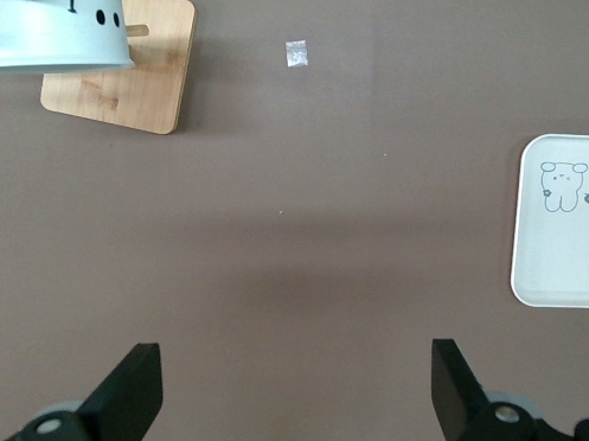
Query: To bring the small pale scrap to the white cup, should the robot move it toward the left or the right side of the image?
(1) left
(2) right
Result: 1
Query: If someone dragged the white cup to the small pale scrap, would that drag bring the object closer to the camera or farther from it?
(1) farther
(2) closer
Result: 1
